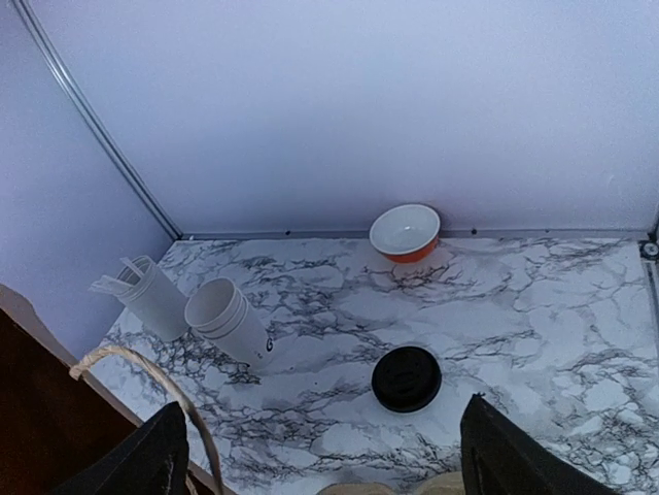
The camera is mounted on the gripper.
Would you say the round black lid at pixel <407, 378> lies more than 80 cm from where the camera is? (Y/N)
N
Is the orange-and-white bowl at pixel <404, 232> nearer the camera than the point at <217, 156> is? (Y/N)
Y
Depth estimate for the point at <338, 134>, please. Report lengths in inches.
22.4
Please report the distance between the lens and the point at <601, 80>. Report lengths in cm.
32.0
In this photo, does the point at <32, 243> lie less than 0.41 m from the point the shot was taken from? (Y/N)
N
